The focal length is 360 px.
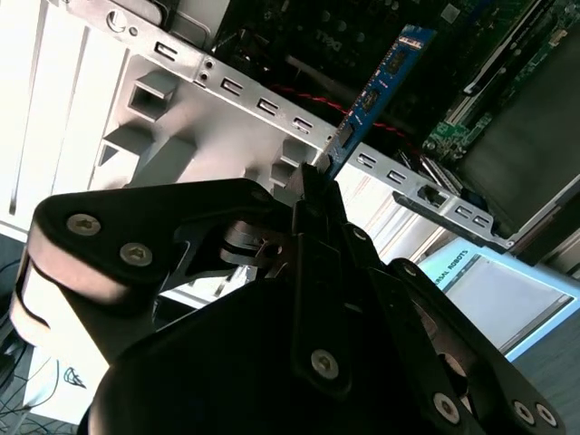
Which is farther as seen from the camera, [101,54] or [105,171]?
[105,171]

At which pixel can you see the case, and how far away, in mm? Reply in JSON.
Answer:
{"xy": [264, 108], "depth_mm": 200}

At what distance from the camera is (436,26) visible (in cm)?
31.3

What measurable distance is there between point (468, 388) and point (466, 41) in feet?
0.965

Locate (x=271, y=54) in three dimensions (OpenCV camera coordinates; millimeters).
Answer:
(-15, -135, 302)

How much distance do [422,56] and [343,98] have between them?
16.8cm

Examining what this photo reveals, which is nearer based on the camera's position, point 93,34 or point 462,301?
point 93,34

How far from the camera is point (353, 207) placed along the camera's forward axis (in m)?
0.428

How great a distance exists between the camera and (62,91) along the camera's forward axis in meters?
0.362

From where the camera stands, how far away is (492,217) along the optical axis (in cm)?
23.3

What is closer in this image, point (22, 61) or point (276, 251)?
point (276, 251)

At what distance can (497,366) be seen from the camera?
9.3cm

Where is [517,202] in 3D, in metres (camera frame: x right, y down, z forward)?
(0.188, -0.010, 0.292)

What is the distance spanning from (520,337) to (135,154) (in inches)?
22.67

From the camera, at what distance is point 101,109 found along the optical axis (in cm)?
37.1

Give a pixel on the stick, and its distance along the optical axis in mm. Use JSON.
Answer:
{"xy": [376, 86], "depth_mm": 147}

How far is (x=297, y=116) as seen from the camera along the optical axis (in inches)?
7.93

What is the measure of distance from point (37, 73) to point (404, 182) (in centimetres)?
36.8

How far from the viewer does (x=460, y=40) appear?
0.999 ft
